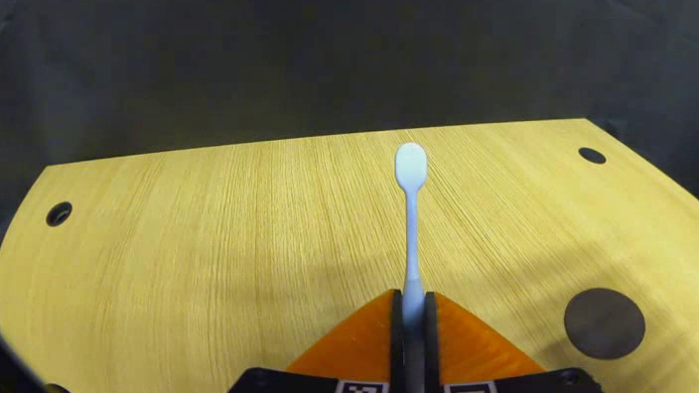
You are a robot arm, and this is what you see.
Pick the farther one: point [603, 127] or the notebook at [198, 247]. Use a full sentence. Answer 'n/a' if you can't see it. n/a
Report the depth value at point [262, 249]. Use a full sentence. The range from the camera to point [262, 249] is 11.6 inches.
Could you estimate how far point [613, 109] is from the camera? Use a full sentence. The depth of point [613, 109] is 19.9 inches.
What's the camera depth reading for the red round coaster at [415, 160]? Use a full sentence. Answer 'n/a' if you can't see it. n/a
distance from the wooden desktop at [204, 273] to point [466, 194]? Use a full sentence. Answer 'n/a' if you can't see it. distance from the wooden desktop at [204, 273] to point [466, 194] is roughly 11.9 inches
